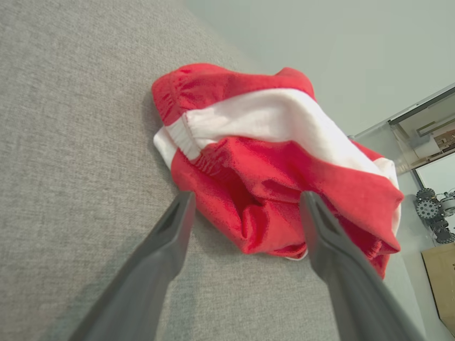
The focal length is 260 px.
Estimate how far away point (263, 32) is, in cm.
66.1
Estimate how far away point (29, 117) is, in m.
0.113
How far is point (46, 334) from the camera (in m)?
0.091
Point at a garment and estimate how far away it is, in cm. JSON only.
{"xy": [252, 147], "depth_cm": 13.1}
